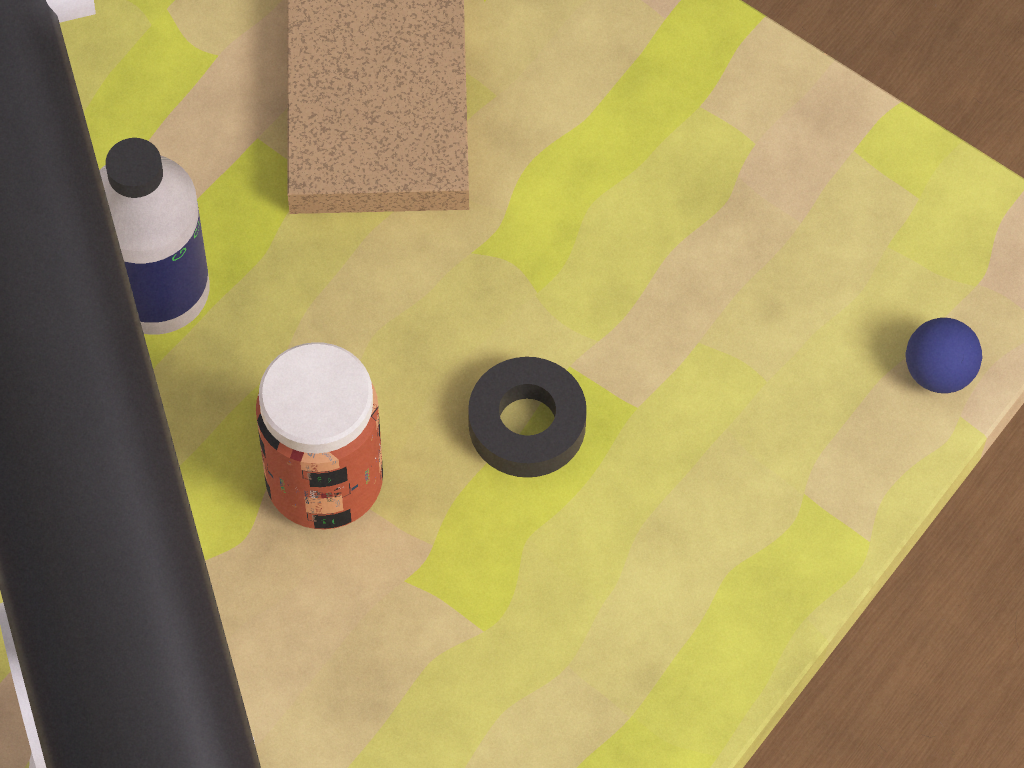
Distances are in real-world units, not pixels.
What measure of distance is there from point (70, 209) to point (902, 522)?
2.830ft

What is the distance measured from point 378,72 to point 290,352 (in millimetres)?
247

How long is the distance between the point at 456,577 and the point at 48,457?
79.1cm

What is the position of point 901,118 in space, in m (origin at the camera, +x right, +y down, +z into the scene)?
(0.229, -0.156, 2.163)

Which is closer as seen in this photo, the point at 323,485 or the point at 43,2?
the point at 43,2

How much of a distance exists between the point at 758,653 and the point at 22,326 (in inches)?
32.46

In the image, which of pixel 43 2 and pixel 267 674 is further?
pixel 267 674

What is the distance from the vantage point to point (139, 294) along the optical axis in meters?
2.054

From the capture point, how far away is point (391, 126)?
2131 mm

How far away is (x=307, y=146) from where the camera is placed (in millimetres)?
2125

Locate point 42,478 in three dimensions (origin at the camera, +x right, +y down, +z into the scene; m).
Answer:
(-0.160, 0.032, 1.257)

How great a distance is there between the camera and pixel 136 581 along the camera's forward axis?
1.251 m

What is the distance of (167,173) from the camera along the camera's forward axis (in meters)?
2.004

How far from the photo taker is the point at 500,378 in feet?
6.777

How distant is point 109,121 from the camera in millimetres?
2160

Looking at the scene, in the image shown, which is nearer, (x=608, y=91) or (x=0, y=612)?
(x=0, y=612)

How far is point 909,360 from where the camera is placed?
206.4 cm
